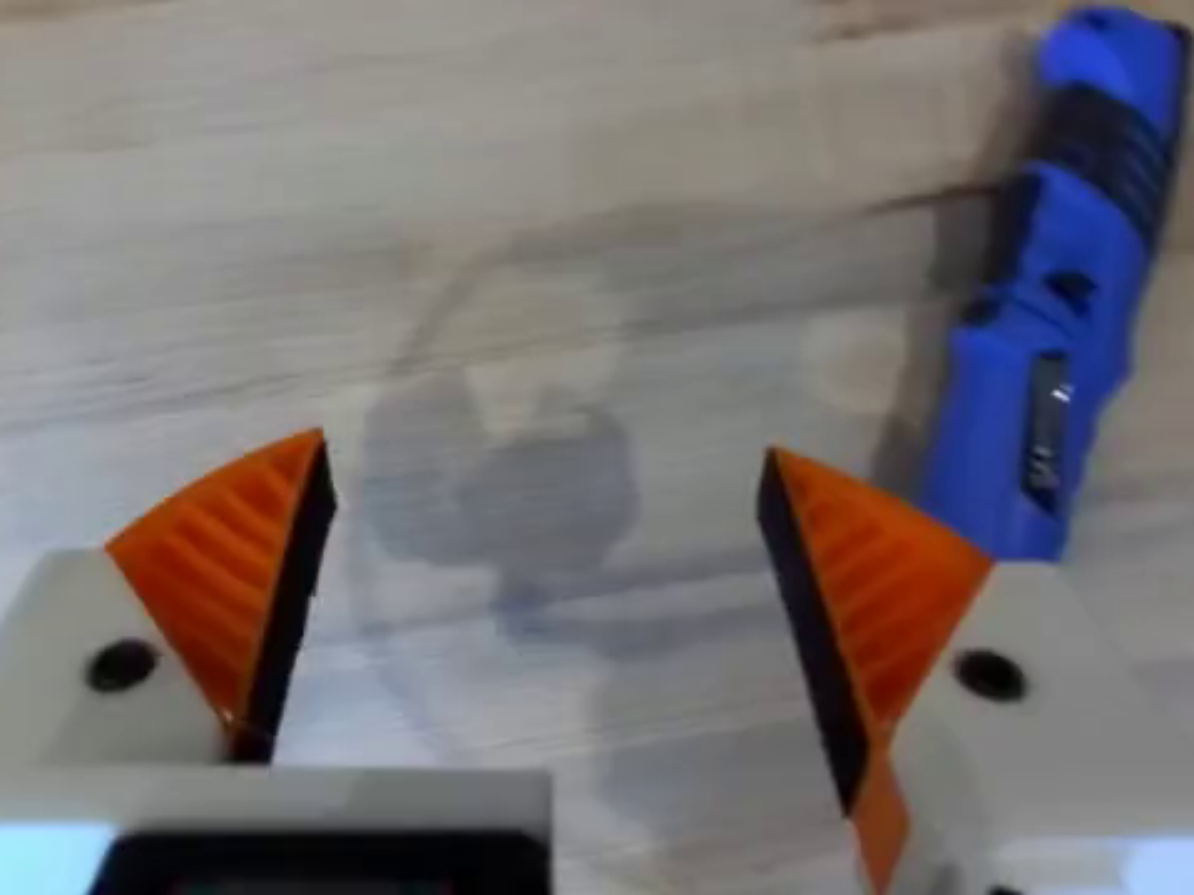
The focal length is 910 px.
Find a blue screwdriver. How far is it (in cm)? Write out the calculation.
Pixel: (1050, 309)
Edges: (982, 260), (1137, 308)
Size in the image = sqrt((1137 - 982)**2 + (308 - 260)**2) = 162 px
Physical size ~ 4.9 cm
Depth = focal length * physical size / size in the image = 910 * 4.9 / 162 = 27.5 cm
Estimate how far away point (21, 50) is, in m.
0.304
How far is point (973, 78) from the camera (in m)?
0.310
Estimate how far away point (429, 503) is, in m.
0.317
